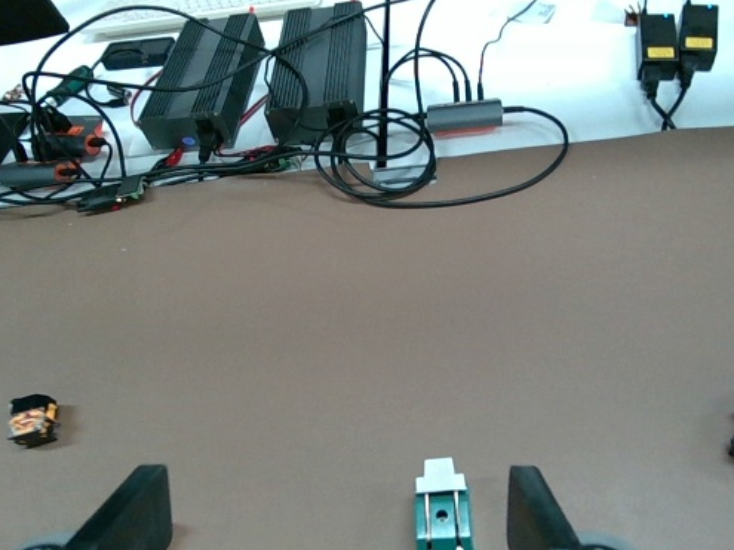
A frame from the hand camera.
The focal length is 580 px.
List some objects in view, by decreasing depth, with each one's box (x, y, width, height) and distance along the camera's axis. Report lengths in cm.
1. small black electrical component: [679, 4, 40, 69], 74.5 cm
2. small black electrical component: [638, 12, 41, 73], 74.5 cm
3. small black electrical component: [77, 175, 68, 38], 73.6 cm
4. small black electrical component: [9, 394, 50, 54], 54.9 cm

